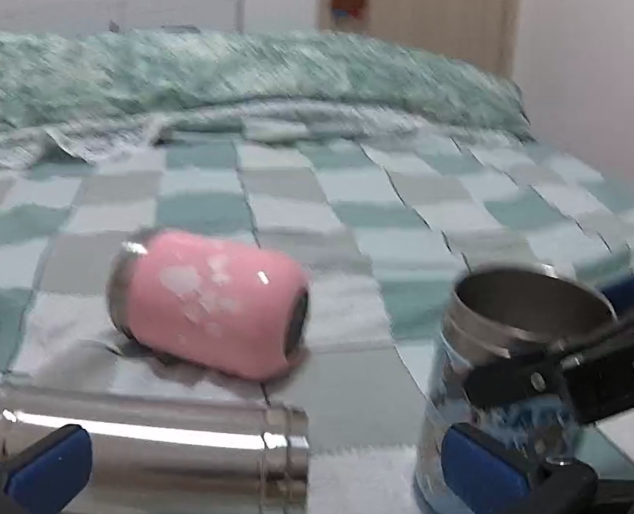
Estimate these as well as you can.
Camera-to-spot at pixel column 39, row 413 range?
Options: 42.0 cm | 21.7 cm | 5.7 cm | 11.2 cm
Answer:
21.7 cm
Which is the more faraway one, the spot at pixel column 303, row 196 or the spot at pixel column 317, row 459?
Options: the spot at pixel column 317, row 459 | the spot at pixel column 303, row 196
Answer:
the spot at pixel column 303, row 196
What is the distance between the camera and the spot at pixel column 395, row 76?
Options: 42.0 cm | 63.7 cm | 96.7 cm
Answer:
96.7 cm
What's the range from the camera to the spot at pixel column 273, row 203?
Options: 111.0 cm | 365.7 cm | 61.2 cm | 201.5 cm
Answer:
61.2 cm
